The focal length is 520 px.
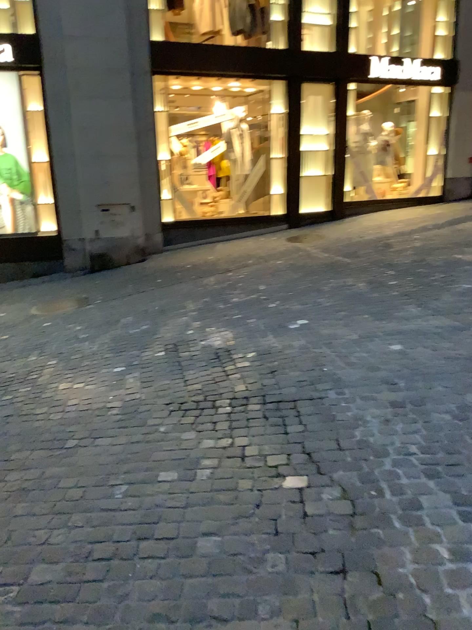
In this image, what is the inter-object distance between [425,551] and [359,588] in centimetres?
30

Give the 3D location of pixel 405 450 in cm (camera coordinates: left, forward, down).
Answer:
(-81, 249, 68)

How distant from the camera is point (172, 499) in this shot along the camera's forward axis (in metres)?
2.29

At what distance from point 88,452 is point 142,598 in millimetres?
1194

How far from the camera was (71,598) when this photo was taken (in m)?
1.77

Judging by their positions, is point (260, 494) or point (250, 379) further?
point (250, 379)

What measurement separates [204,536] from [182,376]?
183cm

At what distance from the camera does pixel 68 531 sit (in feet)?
7.04

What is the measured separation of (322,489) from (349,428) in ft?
1.91

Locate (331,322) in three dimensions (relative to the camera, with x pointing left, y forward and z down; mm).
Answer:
(-846, 4551, 125)

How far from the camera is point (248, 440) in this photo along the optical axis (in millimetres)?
2771

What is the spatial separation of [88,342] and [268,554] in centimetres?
336

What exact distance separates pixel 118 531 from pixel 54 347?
3.03 m

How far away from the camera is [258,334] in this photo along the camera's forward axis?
4.51 meters

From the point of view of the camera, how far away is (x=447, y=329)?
4078 mm

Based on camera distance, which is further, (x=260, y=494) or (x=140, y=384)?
(x=140, y=384)

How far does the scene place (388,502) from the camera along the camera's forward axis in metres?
2.11

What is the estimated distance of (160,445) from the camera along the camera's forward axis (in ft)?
9.23

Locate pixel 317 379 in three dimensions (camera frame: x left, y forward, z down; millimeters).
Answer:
(-546, 3461, 471)

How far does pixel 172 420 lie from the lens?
3104 mm
